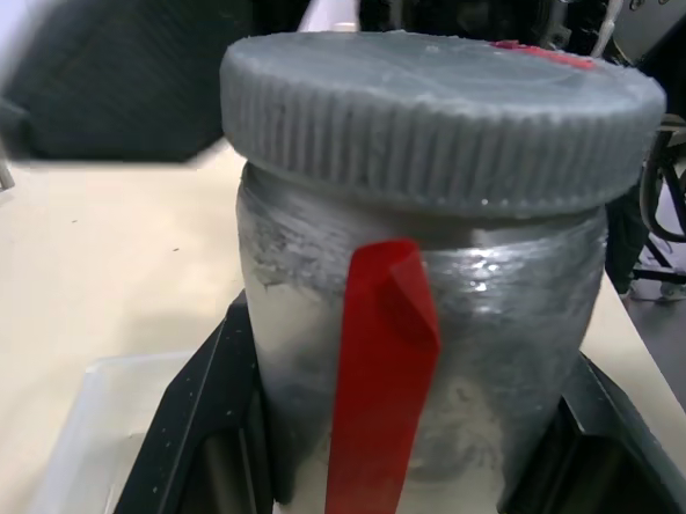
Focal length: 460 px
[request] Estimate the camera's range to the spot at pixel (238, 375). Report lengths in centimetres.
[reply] Looks like 6.3 centimetres.
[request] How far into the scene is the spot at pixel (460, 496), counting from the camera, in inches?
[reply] 2.4 inches from the camera.
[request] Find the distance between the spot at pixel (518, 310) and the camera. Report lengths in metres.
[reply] Approximately 0.054 metres.
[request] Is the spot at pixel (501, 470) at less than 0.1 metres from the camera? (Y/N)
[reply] Y
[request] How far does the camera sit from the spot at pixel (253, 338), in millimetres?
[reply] Roughly 69 millimetres.
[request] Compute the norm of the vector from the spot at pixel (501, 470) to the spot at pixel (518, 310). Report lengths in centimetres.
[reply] approx 2.4 centimetres
